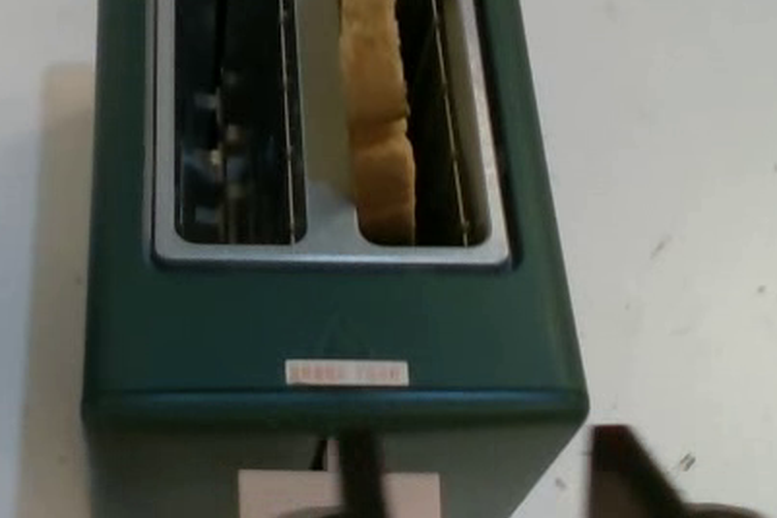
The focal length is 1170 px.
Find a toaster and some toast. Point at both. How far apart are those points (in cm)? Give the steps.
Toaster: pixel (316, 342), depth ~ 28.9 cm
Toast: pixel (369, 53), depth ~ 28.1 cm
Difference across the image ~ 7.1 cm
Depth difference = 28.9 - 28.1 = 0.8 cm
Distance = sqrt(difference across the image**2 + depth difference**2) = sqrt(7.1**2 + 0.8**2) = 7.1 cm
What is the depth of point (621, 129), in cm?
53.1
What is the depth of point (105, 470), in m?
0.310
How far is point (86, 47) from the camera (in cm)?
52.8
